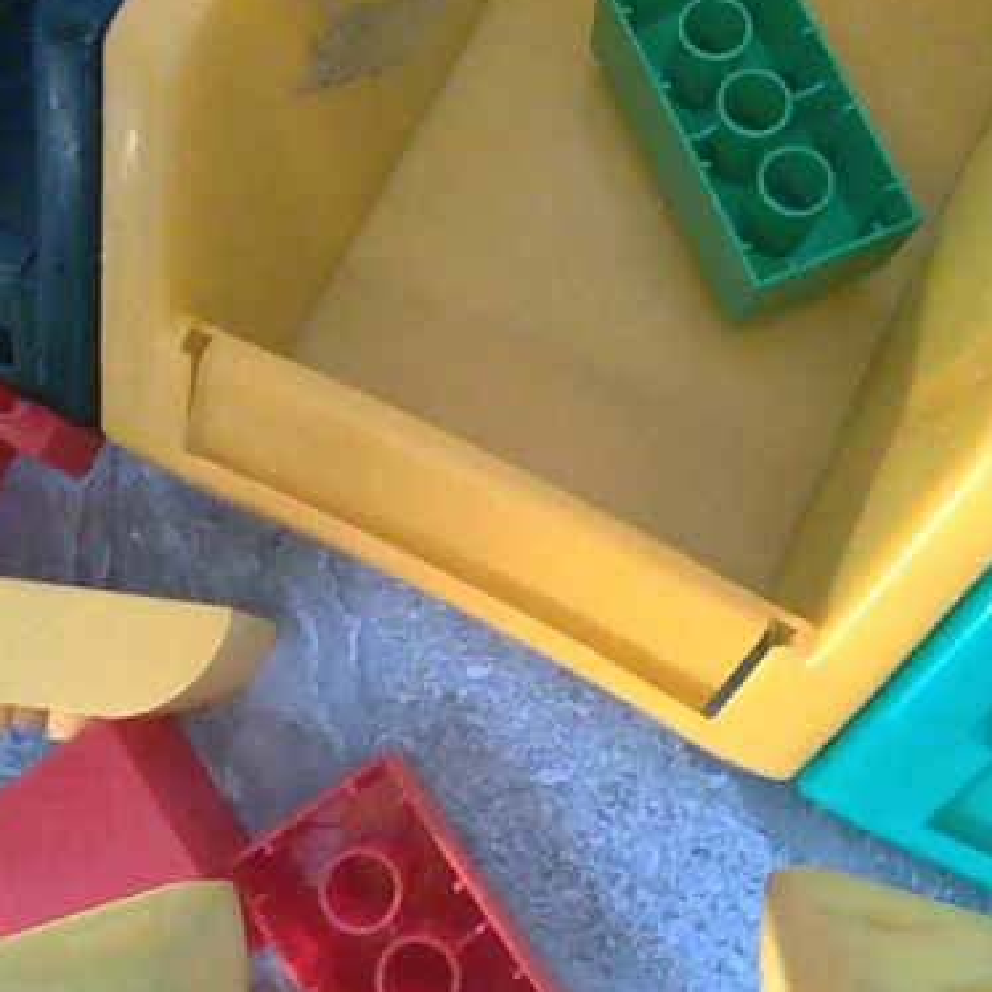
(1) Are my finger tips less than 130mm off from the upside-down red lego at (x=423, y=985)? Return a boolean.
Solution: true
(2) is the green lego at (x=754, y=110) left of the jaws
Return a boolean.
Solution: false
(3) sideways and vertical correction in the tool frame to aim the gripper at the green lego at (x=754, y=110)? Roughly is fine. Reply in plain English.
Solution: Aligning the claw with the green lego at (x=754, y=110) in gripper coordinates takes 47mm to the right and 62mm up.
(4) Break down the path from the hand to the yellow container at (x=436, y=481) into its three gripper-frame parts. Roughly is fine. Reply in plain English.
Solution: 9mm to the left, 15mm up and 70mm forward, relative to the hand.
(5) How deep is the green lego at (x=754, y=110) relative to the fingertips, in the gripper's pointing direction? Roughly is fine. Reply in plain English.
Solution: About 130mm, forward only.
